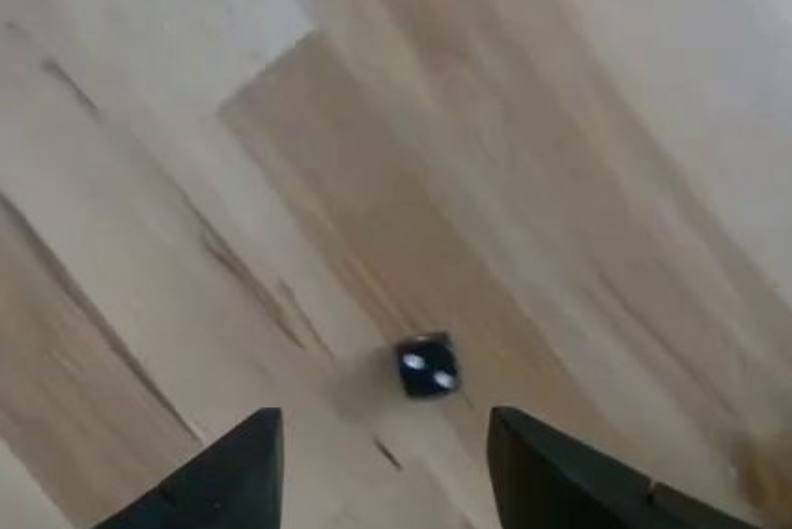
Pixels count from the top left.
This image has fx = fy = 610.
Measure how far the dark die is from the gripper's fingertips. Roughly 4.1 cm.
